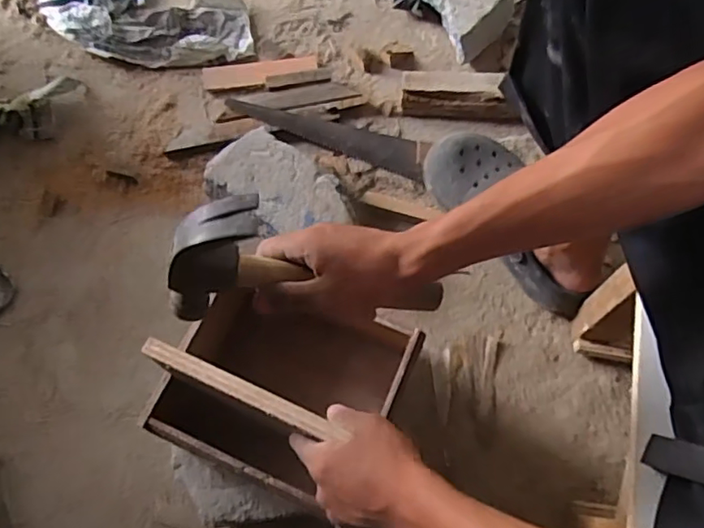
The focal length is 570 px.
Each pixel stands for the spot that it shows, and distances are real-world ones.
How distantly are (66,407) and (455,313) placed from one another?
1.660ft

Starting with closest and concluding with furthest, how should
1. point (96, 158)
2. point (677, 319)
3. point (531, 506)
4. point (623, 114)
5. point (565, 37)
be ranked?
point (623, 114) → point (677, 319) → point (565, 37) → point (531, 506) → point (96, 158)

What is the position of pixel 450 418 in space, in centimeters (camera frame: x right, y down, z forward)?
(12.5, 19.5, 70.7)

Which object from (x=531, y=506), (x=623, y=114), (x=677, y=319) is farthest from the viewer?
(x=531, y=506)

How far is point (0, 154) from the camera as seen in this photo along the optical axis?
2.847 feet

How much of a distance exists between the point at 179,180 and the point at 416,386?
17.62 inches

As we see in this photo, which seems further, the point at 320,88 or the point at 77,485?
the point at 320,88

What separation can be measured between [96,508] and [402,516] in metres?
0.461

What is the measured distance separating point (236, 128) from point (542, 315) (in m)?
0.502

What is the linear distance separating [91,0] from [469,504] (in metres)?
0.909

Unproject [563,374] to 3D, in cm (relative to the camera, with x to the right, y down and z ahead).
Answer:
(26.6, 13.9, 70.0)

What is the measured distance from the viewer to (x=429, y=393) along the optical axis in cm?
70.9

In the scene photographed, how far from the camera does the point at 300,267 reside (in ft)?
1.422

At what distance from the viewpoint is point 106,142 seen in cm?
87.6

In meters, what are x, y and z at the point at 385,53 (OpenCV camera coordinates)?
(0.052, -0.317, 0.882)

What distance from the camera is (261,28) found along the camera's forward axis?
941mm

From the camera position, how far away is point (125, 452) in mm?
702

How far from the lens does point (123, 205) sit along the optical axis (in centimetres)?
84.3

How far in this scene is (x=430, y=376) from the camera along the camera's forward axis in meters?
0.710

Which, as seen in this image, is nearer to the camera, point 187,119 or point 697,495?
point 697,495

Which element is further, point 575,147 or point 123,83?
point 123,83

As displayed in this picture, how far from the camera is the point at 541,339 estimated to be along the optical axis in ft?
2.341

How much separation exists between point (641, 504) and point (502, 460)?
252mm
